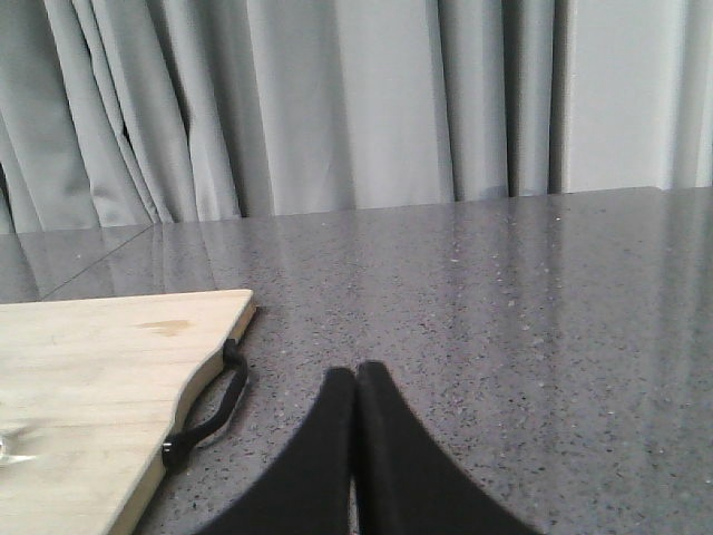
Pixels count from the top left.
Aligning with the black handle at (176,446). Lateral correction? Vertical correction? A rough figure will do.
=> Left: 9 cm / down: 11 cm.
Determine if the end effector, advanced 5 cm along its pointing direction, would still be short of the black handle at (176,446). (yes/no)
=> Yes.
